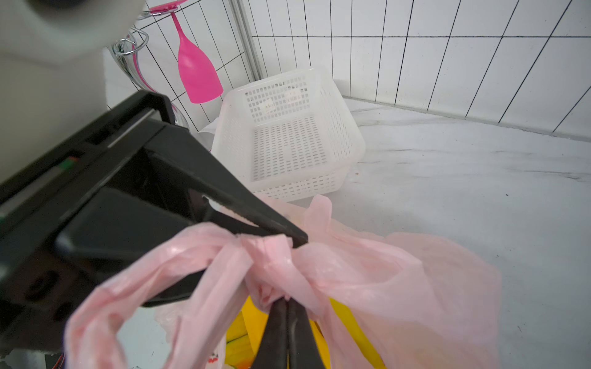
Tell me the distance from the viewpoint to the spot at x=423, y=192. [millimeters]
roughly 369 millimeters

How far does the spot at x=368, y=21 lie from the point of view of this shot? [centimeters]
roughly 47.5 centimeters

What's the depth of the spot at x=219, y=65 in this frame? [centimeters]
roughly 71.0 centimeters

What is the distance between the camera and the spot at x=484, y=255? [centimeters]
roughly 28.7 centimeters

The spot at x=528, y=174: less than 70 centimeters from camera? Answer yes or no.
yes

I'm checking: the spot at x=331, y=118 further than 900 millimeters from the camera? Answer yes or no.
no

